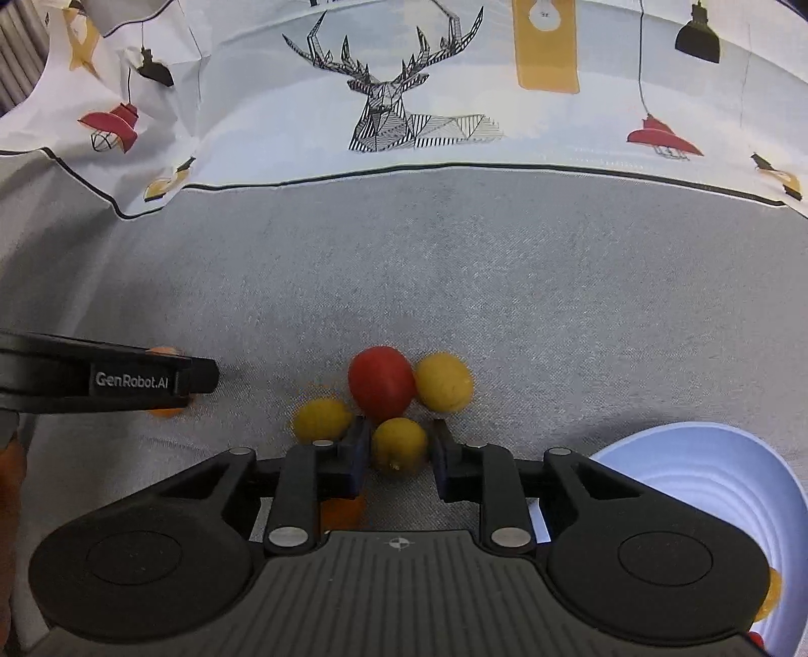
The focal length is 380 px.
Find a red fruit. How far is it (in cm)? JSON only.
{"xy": [380, 383], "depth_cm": 16.4}
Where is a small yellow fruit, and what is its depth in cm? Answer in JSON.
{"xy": [399, 443], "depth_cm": 13.0}
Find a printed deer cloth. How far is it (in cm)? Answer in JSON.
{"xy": [404, 101], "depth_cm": 29.3}
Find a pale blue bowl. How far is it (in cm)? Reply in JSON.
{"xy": [707, 485], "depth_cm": 12.1}
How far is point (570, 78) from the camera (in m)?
0.266
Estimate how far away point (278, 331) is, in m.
0.204
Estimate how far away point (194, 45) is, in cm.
26.5
